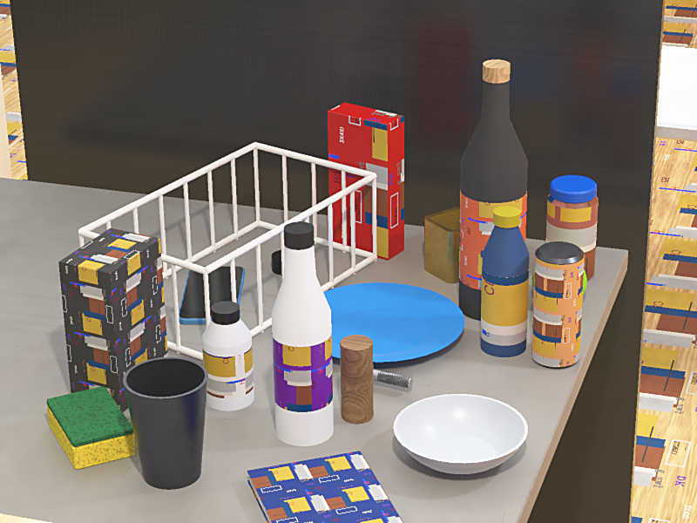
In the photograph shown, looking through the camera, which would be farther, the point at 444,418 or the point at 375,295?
the point at 375,295

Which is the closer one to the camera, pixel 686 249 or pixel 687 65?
pixel 687 65

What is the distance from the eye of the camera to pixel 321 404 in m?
1.770

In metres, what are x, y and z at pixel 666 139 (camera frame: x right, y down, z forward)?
(0.760, -0.290, 4.170)

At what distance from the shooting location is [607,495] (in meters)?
2.479

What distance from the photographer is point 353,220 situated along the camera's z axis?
211.4 cm

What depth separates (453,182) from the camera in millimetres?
2349

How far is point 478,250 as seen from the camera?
6.537ft

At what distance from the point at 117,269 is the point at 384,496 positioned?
0.365m

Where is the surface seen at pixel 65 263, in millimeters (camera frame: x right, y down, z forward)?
(-291, 2, 1800)

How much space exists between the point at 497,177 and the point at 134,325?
437 mm

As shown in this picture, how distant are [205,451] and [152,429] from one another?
11.4cm

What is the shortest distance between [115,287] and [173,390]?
0.131 meters

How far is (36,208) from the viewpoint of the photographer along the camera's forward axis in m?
2.343

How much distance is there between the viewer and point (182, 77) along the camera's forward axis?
2408 mm

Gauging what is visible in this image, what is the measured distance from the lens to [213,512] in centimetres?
167.8

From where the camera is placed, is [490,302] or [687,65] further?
[687,65]

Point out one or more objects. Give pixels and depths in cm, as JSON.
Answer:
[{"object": "can", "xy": [558, 304], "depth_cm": 188.4}, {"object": "bowl", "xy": [460, 432], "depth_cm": 179.4}]
